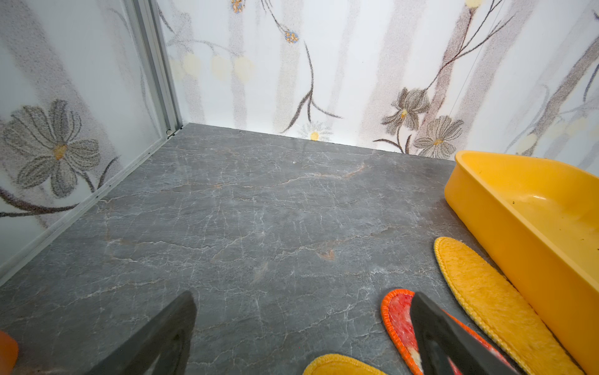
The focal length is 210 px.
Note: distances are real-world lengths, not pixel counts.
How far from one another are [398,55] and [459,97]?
0.156 m

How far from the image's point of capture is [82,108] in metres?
0.299

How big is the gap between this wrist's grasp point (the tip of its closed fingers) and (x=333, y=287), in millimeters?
121

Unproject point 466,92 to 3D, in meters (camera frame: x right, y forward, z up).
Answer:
(0.326, 0.421, 0.175)

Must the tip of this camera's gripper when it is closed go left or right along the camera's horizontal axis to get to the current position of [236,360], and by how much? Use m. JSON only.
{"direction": "left", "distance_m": 0.050}

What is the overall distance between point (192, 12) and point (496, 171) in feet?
1.862

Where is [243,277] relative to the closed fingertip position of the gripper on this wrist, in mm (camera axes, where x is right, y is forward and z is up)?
(-59, 106, -33)

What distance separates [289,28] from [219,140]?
0.743 feet

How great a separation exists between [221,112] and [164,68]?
12.1cm

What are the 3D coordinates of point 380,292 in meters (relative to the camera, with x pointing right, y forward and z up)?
(0.074, 0.207, -0.099)

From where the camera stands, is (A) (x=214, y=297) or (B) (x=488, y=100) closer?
(A) (x=214, y=297)

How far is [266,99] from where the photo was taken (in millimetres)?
438

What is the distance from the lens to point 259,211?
269mm

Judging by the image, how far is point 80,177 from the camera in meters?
0.291

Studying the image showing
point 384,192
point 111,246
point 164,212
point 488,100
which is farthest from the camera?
point 488,100

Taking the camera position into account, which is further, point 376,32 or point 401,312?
point 376,32

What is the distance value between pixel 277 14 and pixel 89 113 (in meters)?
0.329

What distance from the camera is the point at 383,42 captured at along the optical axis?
0.382 meters

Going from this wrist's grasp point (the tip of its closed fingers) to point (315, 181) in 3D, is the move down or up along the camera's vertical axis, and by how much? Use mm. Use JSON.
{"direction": "up", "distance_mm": 56}

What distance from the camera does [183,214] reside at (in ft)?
0.816

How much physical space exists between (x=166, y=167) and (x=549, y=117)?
0.747 metres

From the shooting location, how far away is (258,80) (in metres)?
0.418

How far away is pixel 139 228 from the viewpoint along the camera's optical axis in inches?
8.93

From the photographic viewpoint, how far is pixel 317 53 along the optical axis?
39.3 cm

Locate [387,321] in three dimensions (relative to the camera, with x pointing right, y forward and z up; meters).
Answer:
(0.072, 0.181, -0.111)

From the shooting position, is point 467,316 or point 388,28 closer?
point 467,316

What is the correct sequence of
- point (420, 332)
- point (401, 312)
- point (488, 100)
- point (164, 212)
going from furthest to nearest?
point (488, 100), point (164, 212), point (401, 312), point (420, 332)
